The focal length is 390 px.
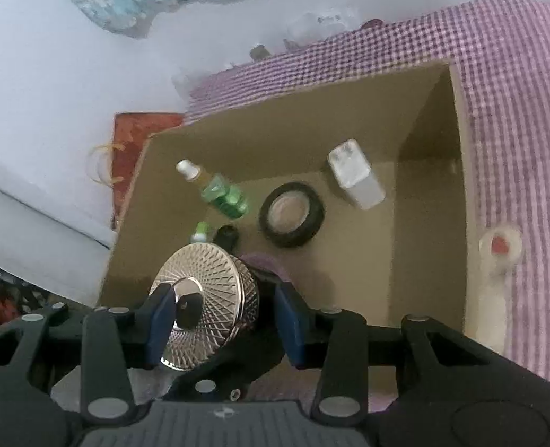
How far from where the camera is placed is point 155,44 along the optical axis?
1073 mm

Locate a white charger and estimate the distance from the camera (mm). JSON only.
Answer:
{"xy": [355, 180], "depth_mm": 312}

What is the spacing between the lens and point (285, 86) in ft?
1.556

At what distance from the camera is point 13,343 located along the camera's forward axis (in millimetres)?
71

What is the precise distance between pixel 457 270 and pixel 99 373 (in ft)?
0.919

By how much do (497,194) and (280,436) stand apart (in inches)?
11.94

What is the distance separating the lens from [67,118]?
84.6 cm

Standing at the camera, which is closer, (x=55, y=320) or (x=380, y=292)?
(x=55, y=320)

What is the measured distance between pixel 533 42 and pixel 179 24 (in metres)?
0.951

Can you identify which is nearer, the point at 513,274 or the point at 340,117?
the point at 513,274

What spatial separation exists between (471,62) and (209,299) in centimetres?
35.7

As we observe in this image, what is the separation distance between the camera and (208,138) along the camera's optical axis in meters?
0.372

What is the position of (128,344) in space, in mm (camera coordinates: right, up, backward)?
(-34, -30, -87)

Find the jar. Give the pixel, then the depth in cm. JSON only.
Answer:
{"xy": [207, 304], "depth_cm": 13.1}

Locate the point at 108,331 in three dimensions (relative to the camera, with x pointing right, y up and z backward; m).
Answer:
(-0.036, -0.024, -0.079)

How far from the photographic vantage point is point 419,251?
0.308 metres

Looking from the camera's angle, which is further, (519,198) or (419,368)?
(519,198)

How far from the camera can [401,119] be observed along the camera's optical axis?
29.7 centimetres

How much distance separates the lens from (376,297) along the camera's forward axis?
0.312 m
